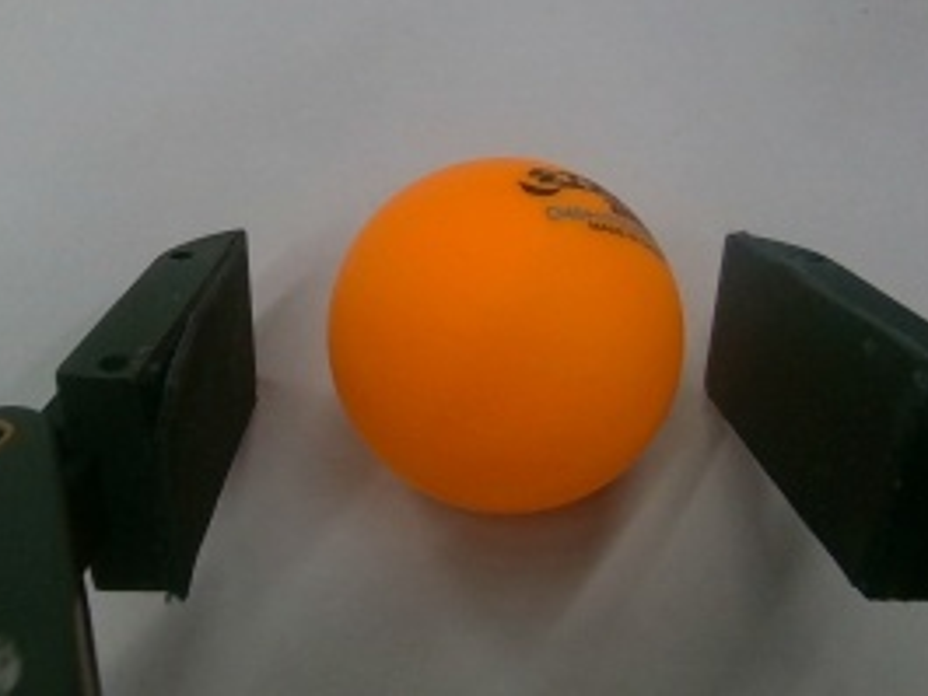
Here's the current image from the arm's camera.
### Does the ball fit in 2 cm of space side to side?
no

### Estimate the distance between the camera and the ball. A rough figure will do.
about 7 cm

